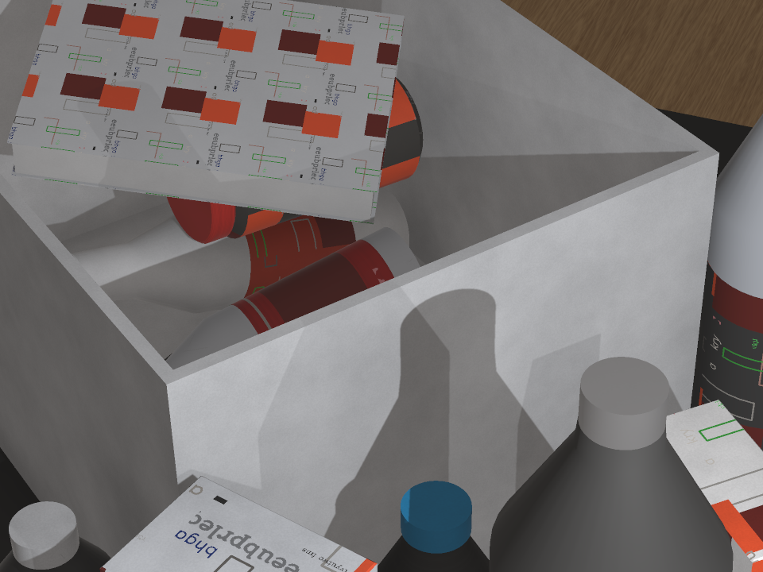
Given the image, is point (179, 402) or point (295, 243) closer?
point (179, 402)

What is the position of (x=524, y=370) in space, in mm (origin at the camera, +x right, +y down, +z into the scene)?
(69, 41, 916)

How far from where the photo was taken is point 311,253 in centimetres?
111.4

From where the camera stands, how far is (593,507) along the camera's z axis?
651 millimetres

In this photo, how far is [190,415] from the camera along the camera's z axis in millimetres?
803

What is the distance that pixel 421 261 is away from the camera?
47.45 inches

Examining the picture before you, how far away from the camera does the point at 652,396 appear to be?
0.64m

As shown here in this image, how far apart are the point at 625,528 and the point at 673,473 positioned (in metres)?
0.03

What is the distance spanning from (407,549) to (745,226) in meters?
0.24

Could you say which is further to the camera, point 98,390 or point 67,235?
point 67,235

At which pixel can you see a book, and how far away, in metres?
[214,102], 1.012 metres

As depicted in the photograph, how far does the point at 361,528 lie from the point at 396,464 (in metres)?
0.04

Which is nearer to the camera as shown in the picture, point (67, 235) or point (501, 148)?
point (501, 148)

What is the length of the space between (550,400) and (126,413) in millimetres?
218

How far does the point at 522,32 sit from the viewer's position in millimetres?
1010

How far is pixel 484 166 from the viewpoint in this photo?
109.6 cm

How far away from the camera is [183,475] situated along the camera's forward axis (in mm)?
820

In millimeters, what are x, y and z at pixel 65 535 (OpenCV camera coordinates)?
(-141, 111, 847)
